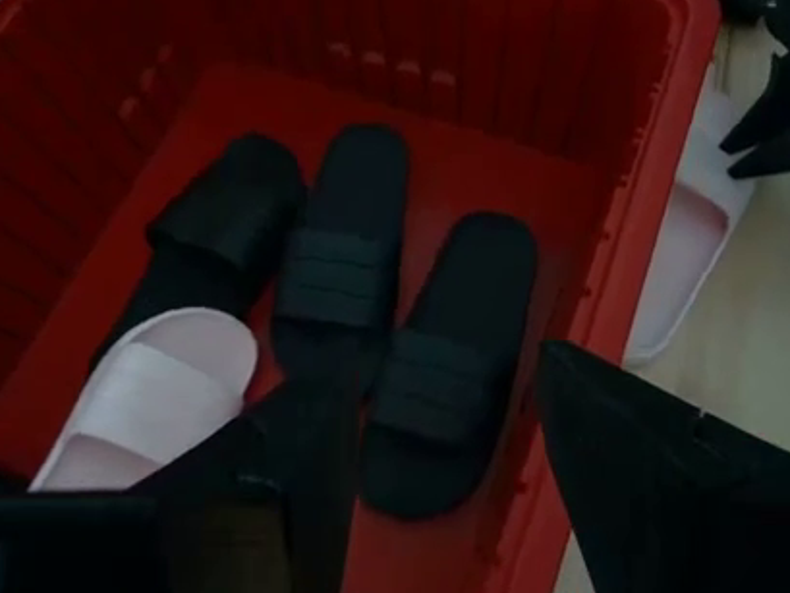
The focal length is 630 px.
> In a swap of the pink slide at pixel column 161, row 398 and the ribbed black slide at pixel column 449, row 373, is the pink slide at pixel column 161, row 398's trip across the image toward the left or right?
right
> Which way, rightward or leftward in the camera's view, must the ribbed black slide at pixel column 449, row 373 be slid to knock into the pink slide at pixel column 161, row 398?
leftward
